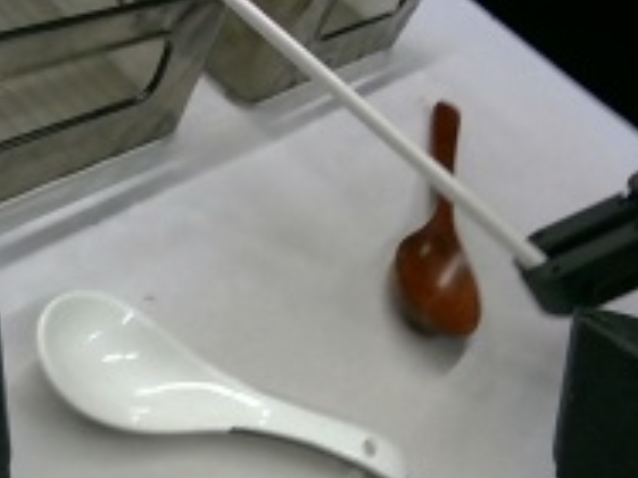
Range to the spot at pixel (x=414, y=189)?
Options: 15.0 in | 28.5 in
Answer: 15.0 in
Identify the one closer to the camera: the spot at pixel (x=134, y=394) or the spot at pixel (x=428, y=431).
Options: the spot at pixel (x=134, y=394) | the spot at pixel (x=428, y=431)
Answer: the spot at pixel (x=134, y=394)
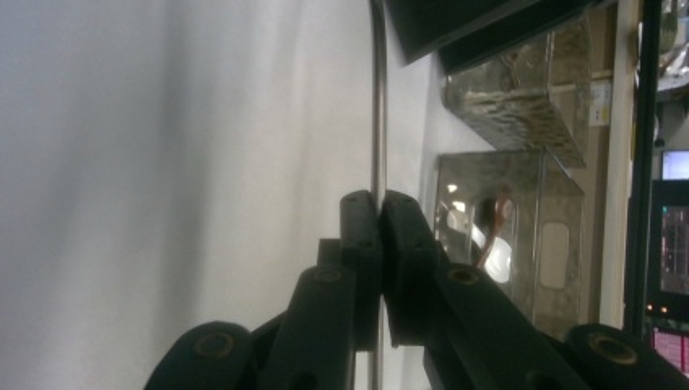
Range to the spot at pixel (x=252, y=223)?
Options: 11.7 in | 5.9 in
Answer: 5.9 in
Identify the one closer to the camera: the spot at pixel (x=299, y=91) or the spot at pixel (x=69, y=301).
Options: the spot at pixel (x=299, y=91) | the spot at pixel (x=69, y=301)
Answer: the spot at pixel (x=69, y=301)
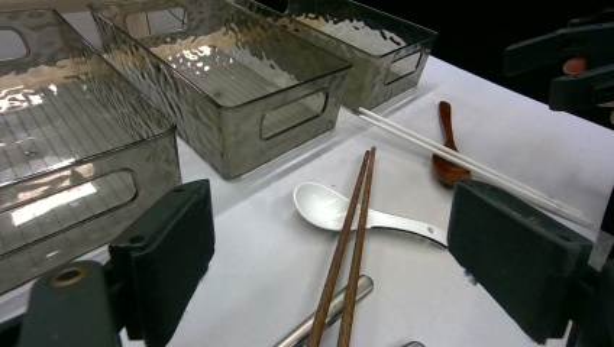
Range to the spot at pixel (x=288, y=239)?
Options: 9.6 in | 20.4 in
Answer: 9.6 in
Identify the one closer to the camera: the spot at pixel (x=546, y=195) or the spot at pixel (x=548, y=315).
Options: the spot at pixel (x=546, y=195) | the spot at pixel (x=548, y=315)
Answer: the spot at pixel (x=548, y=315)
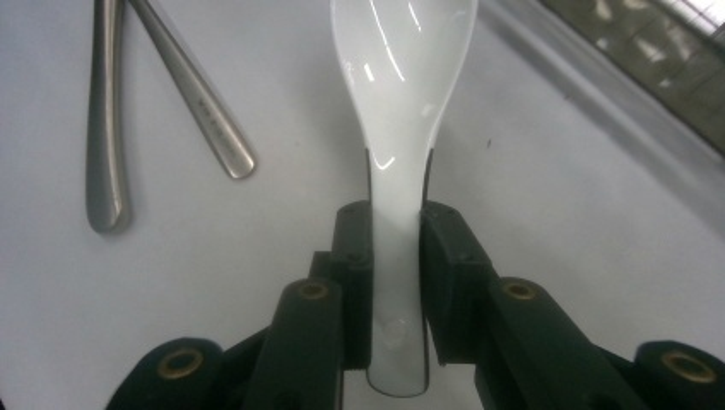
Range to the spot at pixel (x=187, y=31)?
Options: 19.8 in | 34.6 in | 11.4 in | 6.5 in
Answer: 6.5 in
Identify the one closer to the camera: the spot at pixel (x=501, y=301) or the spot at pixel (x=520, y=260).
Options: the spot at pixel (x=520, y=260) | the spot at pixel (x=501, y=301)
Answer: the spot at pixel (x=501, y=301)
